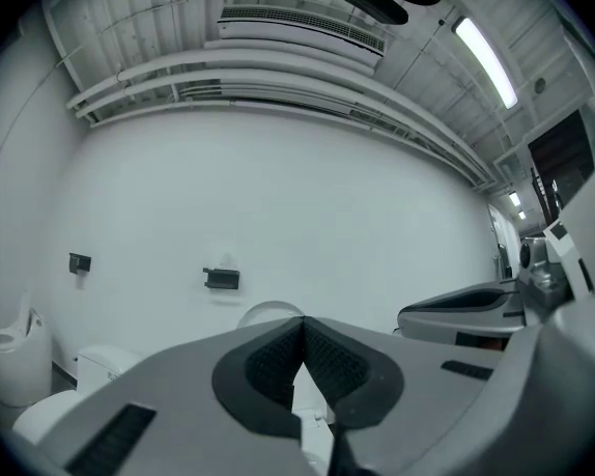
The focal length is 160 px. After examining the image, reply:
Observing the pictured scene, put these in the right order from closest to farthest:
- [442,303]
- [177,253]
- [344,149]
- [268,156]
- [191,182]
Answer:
[442,303]
[177,253]
[191,182]
[268,156]
[344,149]

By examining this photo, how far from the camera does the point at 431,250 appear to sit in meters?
1.19

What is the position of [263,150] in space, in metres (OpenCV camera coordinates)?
(-0.260, -0.670, 1.104)

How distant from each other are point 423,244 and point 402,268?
15.49 inches

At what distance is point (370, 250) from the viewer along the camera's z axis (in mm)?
1034

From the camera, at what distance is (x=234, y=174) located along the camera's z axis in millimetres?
994

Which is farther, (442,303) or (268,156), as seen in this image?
(268,156)

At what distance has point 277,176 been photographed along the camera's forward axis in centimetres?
105.4

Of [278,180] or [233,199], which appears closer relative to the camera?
[233,199]

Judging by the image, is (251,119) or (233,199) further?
(251,119)

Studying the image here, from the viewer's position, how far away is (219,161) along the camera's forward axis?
1003 millimetres

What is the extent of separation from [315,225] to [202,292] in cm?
77.8

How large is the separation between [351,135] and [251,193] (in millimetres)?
1228

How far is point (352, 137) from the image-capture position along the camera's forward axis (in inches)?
54.84

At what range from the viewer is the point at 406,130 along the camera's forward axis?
139.7 centimetres

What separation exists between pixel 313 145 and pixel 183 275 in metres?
1.34

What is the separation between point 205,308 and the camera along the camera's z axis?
0.73 meters

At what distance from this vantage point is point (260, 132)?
1.16 m

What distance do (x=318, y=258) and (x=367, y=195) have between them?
0.69 m

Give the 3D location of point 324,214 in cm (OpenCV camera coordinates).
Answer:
(18.5, -16.2, 104.0)

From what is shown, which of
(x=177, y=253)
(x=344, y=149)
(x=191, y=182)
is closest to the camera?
(x=177, y=253)

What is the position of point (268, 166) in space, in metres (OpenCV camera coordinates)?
(-0.207, -0.517, 1.067)

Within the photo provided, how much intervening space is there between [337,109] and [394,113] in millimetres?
567
